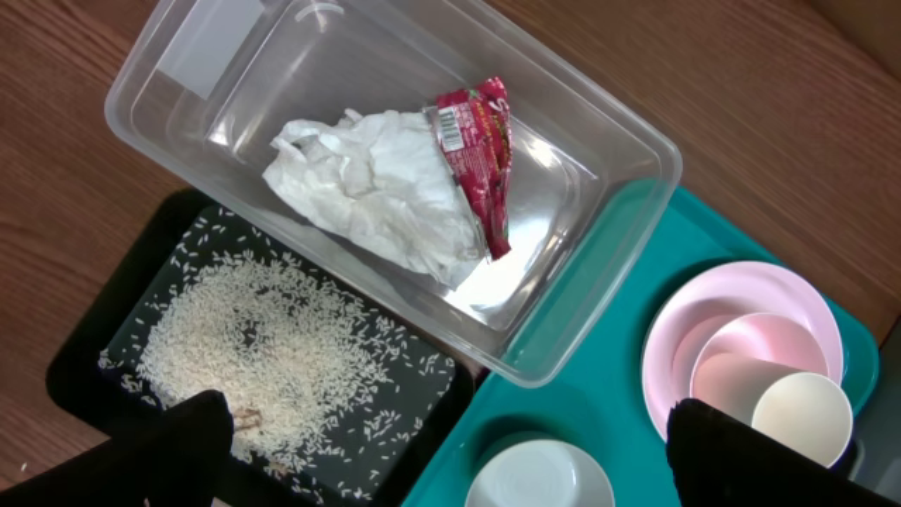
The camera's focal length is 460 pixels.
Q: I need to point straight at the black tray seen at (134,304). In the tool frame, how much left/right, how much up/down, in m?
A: The gripper should go 0.254 m left and 0.122 m down.
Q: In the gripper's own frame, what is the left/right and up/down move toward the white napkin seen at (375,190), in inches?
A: You'd move 2.3 in left and 1.4 in down.
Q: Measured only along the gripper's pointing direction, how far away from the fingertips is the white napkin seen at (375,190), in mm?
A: 259 mm ahead.
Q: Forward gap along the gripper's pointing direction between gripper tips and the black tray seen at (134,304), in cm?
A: Roughly 23.5 cm ahead of the tips.
